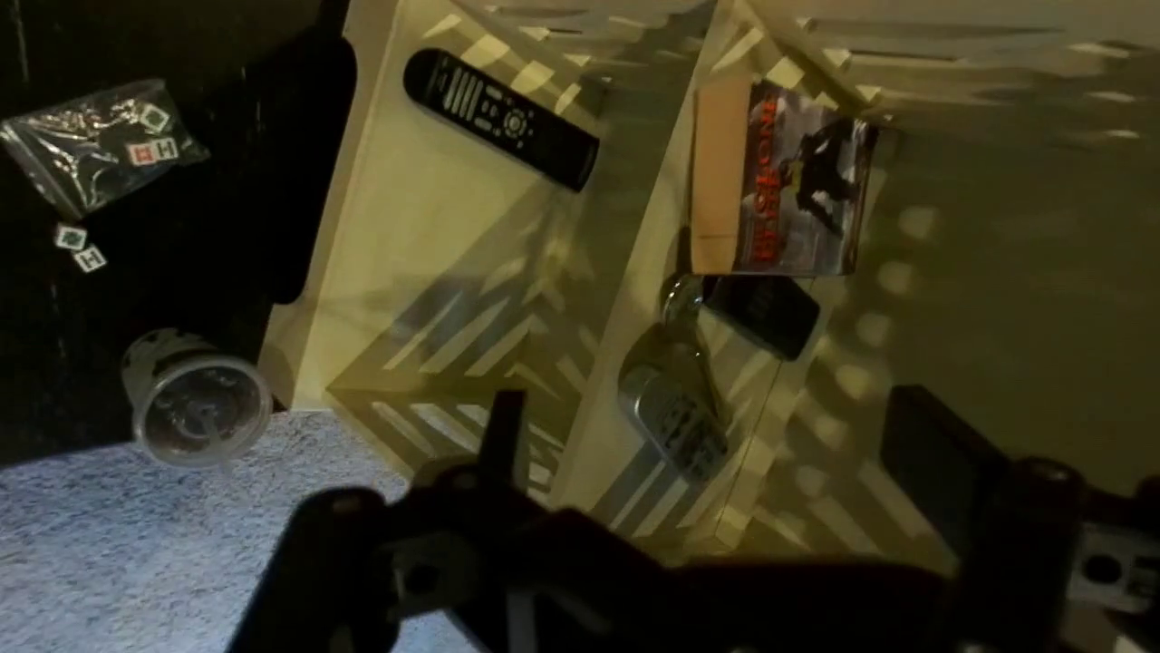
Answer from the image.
Q1. If things can only be pushed leftward in the camera's view, which of the remote or the grey handset should be pushed to widen the gap between them?
A1. the remote

Q2. From this camera angle, which side of the remote should you avoid searching to find the grey handset: right or left?
A2. left

